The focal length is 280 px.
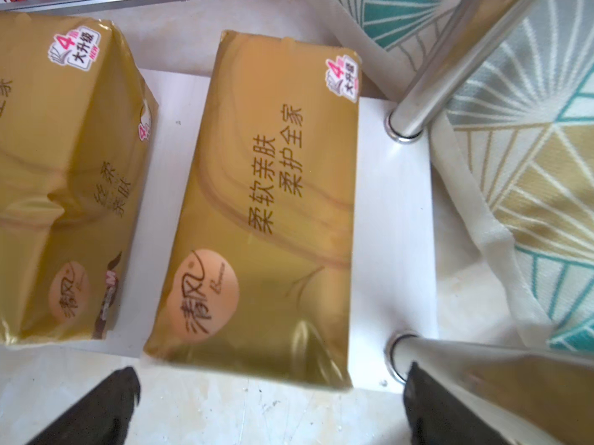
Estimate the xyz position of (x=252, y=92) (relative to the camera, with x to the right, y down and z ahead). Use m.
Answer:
(-0.021, -0.056, 0.130)

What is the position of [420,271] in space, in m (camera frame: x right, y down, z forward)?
(0.081, 0.031, 0.201)

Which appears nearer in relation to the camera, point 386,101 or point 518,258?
point 518,258

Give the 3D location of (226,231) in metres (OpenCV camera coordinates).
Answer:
(-0.028, 0.003, 0.110)

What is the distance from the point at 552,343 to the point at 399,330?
0.263 ft

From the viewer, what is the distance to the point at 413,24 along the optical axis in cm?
19.9

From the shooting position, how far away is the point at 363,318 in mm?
187

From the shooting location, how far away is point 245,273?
4.18 inches

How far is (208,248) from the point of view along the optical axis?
0.108 meters

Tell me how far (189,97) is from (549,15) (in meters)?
0.217

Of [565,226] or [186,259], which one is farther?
[565,226]

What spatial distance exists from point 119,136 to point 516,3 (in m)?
0.202

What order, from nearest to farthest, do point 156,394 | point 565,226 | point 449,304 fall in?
point 565,226, point 156,394, point 449,304

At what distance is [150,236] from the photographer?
17.9 centimetres

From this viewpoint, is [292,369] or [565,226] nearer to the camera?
[292,369]

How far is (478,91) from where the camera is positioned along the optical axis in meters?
0.186

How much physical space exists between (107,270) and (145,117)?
96mm

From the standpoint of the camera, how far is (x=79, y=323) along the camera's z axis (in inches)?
5.05

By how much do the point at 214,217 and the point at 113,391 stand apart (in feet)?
0.209

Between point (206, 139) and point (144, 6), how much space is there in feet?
1.021

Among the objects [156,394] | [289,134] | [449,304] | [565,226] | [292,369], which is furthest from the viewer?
[449,304]

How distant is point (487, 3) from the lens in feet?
0.469

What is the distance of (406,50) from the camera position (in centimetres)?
20.8
